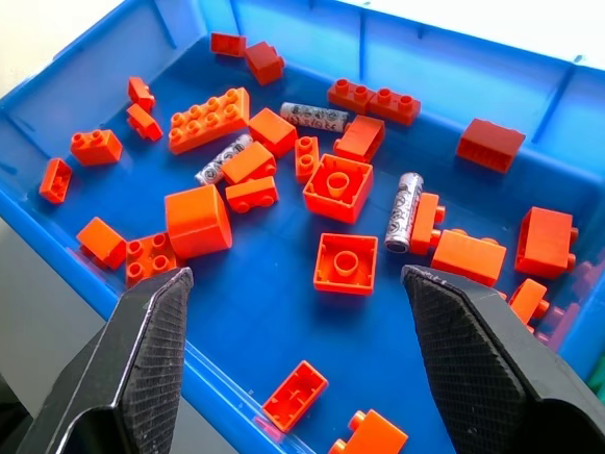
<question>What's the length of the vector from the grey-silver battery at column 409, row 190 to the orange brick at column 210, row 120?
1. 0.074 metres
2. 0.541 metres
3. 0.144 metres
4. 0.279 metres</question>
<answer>3</answer>
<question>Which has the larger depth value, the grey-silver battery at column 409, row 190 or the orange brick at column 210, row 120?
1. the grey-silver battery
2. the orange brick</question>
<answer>2</answer>
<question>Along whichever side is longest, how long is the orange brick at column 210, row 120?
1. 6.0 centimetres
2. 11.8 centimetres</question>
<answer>1</answer>
